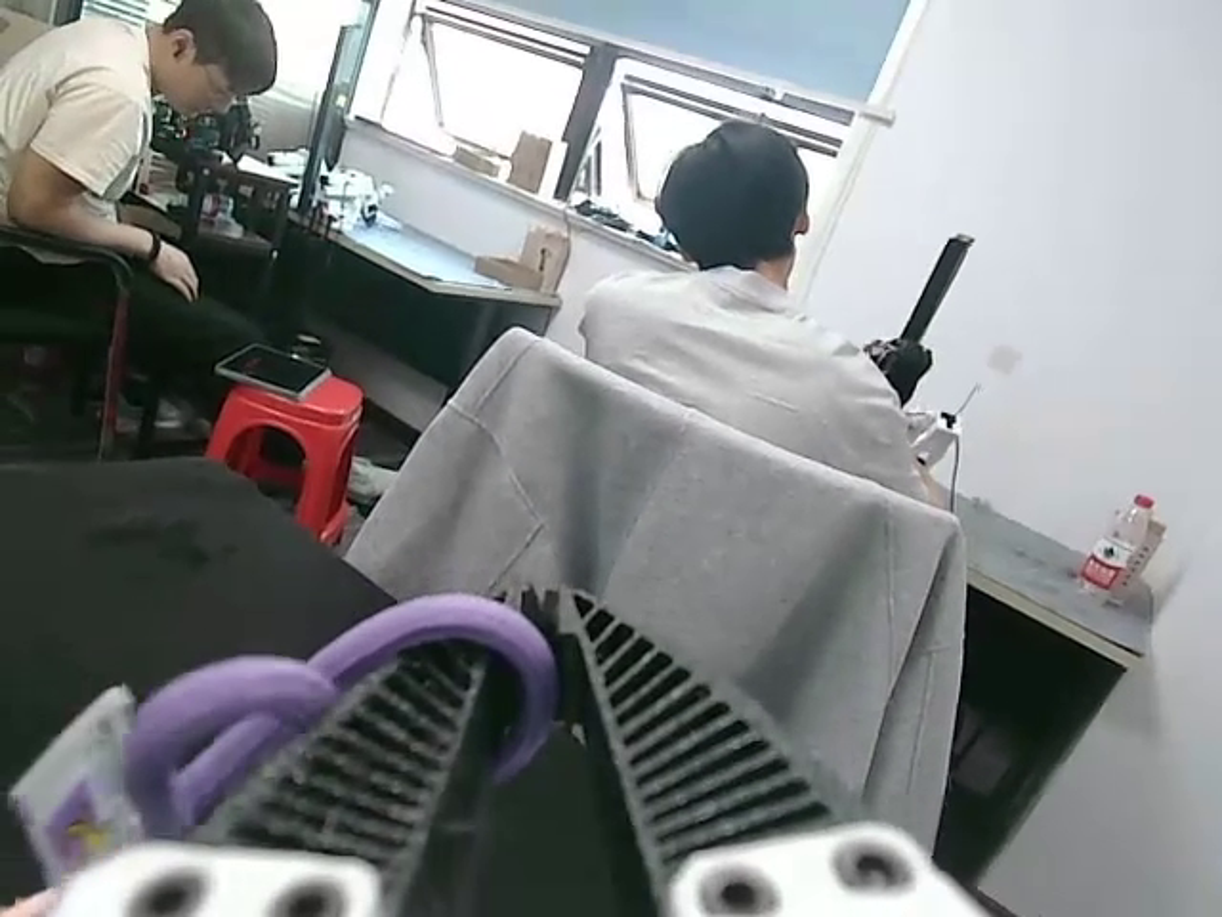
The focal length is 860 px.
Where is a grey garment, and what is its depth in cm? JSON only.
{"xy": [808, 583], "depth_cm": 75.9}
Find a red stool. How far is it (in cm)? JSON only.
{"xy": [325, 421], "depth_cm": 181.0}
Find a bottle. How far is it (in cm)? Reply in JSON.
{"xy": [1110, 558], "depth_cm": 173.5}
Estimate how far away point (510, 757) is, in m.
0.121
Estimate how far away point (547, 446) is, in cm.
79.0
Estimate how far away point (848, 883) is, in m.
0.077
